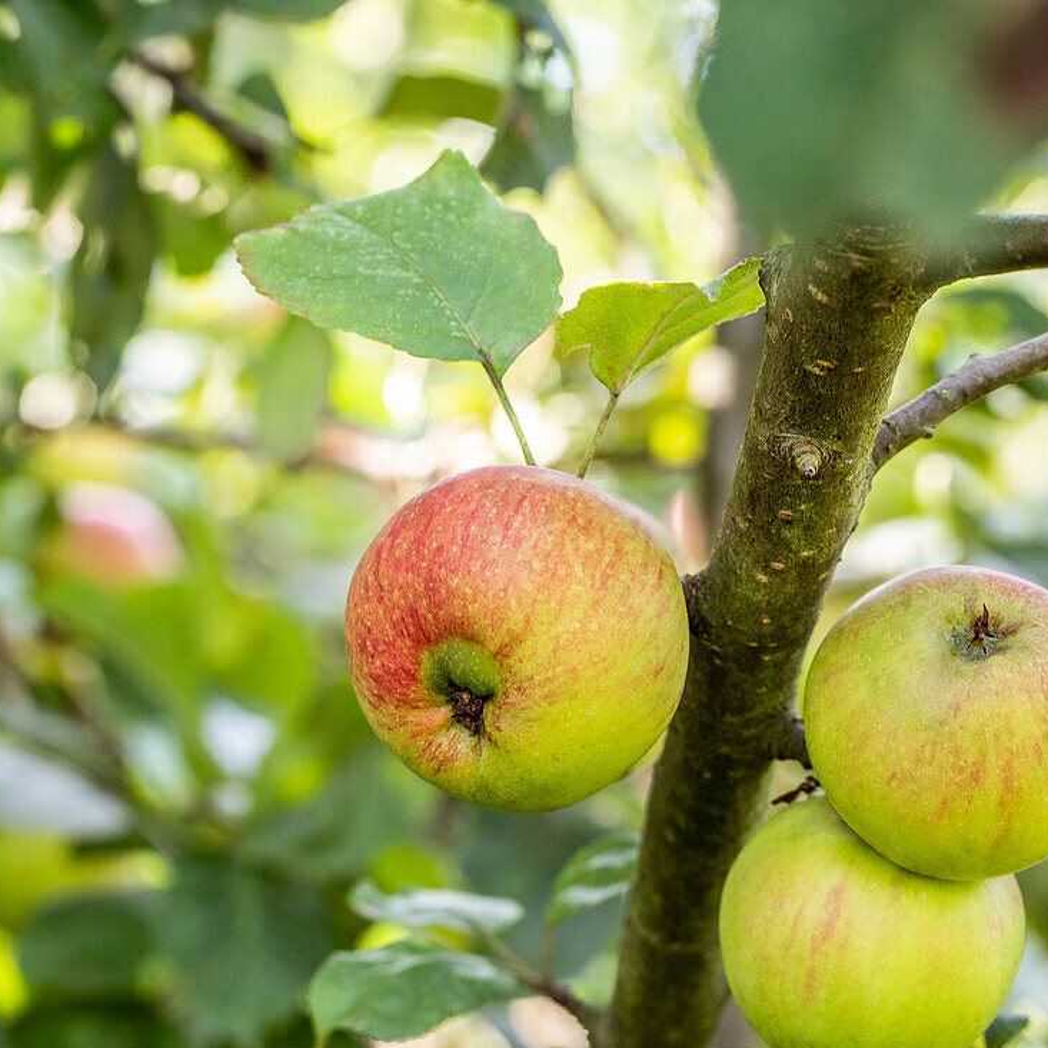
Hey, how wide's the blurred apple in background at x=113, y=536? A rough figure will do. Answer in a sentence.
The breadth of the blurred apple in background at x=113, y=536 is about 0.06m.
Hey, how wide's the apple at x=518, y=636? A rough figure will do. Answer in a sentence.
The breadth of the apple at x=518, y=636 is about 0.07m.
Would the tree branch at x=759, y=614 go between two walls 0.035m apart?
yes
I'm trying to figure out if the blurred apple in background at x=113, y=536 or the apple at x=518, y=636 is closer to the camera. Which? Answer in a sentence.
Of the blurred apple in background at x=113, y=536 and the apple at x=518, y=636, the shallower in depth is the apple.
